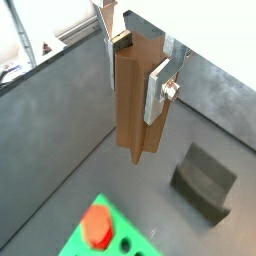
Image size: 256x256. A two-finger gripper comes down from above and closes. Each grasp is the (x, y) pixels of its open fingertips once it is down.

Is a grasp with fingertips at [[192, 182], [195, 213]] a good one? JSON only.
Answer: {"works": true}

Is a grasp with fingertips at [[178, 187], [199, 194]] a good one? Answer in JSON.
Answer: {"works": false, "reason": "finger_hits_object"}

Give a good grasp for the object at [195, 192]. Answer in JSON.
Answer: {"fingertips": [[183, 200], [193, 181]]}

